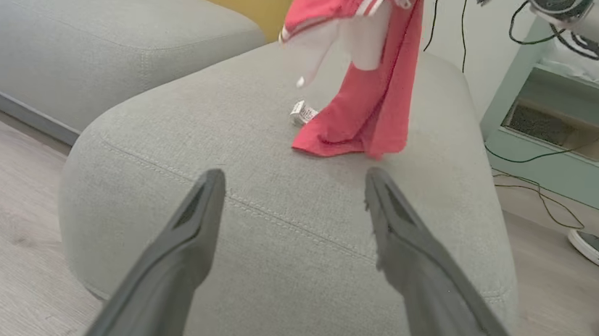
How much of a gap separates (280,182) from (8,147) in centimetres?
80.6

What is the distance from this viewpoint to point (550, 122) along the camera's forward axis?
1.306 meters

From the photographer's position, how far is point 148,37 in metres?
0.700

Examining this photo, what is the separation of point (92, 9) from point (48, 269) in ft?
1.730

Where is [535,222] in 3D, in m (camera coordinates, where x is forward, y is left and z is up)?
(1.141, -0.758, -0.176)

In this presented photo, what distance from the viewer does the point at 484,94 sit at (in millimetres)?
1477

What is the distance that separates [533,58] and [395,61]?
1146mm

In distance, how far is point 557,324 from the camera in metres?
0.804

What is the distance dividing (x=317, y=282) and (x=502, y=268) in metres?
0.197

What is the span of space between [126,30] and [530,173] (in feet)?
4.700

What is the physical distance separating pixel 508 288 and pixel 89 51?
2.598 feet

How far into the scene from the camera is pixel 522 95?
1.301m

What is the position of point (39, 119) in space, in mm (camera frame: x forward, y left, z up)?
(803, 599, 112)

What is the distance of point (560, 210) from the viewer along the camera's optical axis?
4.101ft

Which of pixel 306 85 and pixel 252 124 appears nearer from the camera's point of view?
pixel 252 124

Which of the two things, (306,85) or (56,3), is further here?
(56,3)

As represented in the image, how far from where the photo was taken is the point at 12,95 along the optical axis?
0.806m

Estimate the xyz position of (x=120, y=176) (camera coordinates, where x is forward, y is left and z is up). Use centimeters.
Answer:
(40.1, 20.1, -0.9)

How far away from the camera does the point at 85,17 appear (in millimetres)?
709

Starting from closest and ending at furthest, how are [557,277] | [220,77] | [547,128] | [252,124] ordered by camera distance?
[252,124]
[220,77]
[557,277]
[547,128]

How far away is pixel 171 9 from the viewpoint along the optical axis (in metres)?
0.858

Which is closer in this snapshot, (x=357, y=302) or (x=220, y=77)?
(x=357, y=302)

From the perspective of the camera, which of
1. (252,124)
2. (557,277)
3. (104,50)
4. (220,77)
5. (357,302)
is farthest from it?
(557,277)
